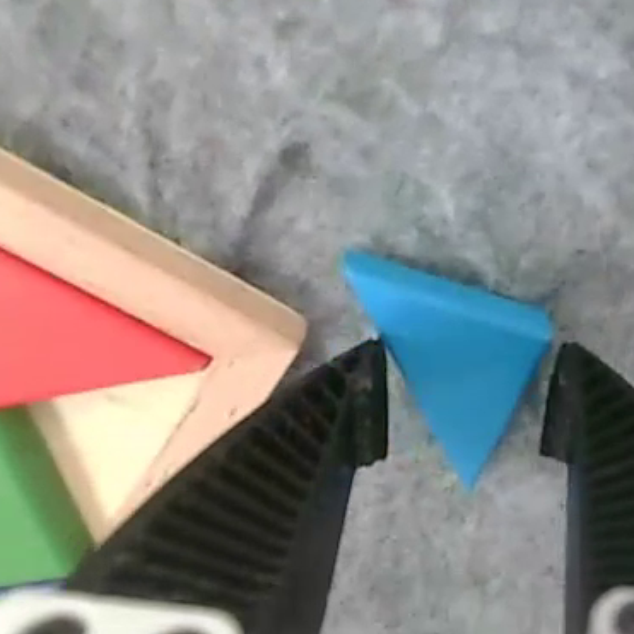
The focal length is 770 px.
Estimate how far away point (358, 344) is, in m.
0.136
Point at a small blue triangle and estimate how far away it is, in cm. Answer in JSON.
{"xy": [467, 347], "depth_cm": 12.6}
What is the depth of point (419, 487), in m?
0.148
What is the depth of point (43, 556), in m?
0.140
